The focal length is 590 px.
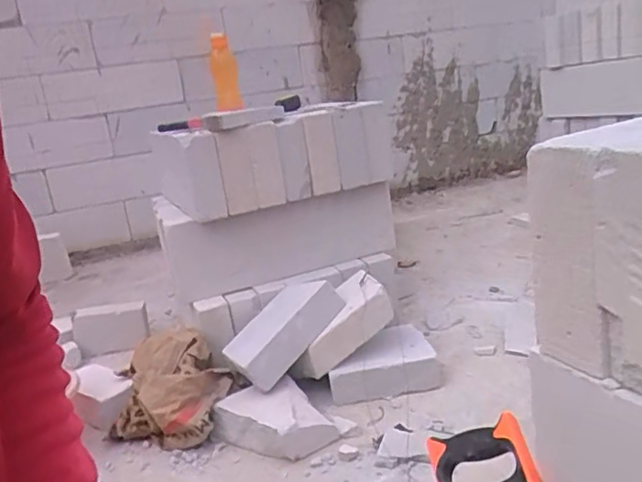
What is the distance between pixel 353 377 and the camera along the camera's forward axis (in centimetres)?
126.8

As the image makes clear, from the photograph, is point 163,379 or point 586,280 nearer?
point 586,280

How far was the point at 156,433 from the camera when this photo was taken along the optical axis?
119.5 cm

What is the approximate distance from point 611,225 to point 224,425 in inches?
35.72

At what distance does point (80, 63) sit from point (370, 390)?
6.974 ft

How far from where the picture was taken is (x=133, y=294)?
217.5 cm

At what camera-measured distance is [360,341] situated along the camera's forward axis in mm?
1266

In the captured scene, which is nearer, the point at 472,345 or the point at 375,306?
the point at 375,306

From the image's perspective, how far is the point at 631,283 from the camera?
0.459 meters

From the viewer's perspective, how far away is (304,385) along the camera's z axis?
1.296m

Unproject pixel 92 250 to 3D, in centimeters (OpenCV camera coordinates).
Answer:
(-108.0, 4.5, 279.2)

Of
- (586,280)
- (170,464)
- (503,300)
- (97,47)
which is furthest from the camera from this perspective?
(97,47)

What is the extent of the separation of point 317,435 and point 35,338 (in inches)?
32.41

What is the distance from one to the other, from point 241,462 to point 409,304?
811 millimetres

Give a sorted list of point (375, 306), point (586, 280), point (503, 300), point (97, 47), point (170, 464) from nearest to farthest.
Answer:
point (586, 280) < point (170, 464) < point (375, 306) < point (503, 300) < point (97, 47)

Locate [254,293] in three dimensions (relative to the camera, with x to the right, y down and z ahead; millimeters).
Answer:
(-165, 130, 1463)

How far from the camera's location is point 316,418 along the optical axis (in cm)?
115.4

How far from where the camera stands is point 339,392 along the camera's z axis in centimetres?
127.3

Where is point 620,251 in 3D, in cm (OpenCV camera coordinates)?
(23.4, 0.8, 46.2)

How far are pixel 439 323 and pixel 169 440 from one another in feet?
2.538

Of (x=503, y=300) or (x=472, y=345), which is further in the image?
(x=503, y=300)

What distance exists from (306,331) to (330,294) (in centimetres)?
11.2

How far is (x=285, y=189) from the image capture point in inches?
55.66
